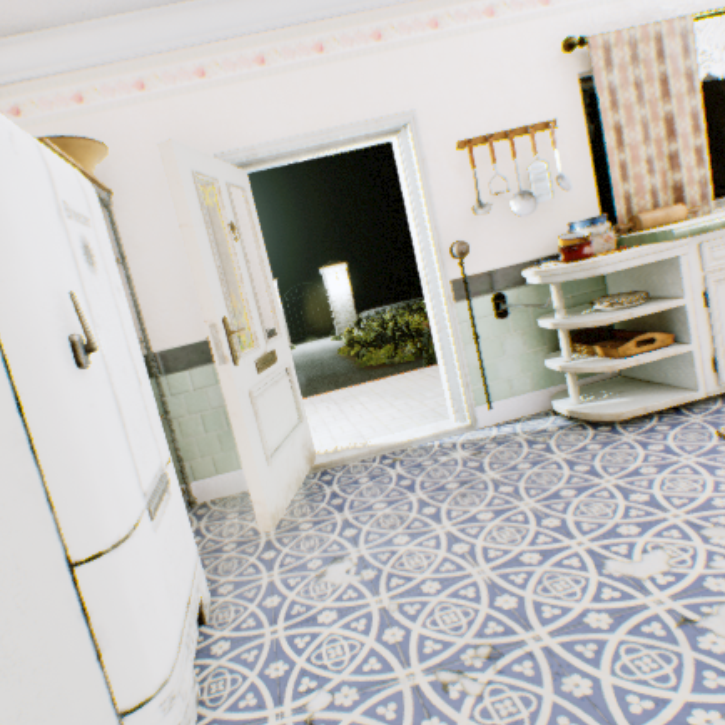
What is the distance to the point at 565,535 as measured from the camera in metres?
2.46

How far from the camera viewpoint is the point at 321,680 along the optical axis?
1.84 m

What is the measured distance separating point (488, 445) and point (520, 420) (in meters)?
0.50

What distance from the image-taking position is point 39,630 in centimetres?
142

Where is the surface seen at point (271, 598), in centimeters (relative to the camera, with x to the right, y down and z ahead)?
(-42, 106, 237)

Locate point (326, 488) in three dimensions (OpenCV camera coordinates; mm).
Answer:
(-257, 831, 3522)

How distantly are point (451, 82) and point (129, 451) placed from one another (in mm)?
3322

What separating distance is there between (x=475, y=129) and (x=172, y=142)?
2.20 meters

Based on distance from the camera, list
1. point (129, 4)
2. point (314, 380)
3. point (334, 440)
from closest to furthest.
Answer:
point (129, 4), point (334, 440), point (314, 380)

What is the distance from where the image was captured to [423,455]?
12.4ft

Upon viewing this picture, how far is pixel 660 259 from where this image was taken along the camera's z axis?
341 centimetres

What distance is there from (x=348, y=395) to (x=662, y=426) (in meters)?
3.28

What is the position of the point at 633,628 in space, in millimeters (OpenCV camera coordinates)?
(863, 862, 1844)

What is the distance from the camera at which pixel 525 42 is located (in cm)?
384

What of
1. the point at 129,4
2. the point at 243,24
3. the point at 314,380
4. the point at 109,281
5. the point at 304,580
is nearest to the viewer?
the point at 109,281

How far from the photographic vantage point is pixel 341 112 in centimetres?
363

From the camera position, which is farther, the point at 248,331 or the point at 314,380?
the point at 314,380

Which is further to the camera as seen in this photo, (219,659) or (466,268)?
(466,268)

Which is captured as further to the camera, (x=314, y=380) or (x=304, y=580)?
(x=314, y=380)

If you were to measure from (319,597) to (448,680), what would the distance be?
2.41 feet

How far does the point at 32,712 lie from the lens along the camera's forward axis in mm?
1438

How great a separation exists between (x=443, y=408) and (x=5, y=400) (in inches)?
149

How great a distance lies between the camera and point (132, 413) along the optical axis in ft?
6.17
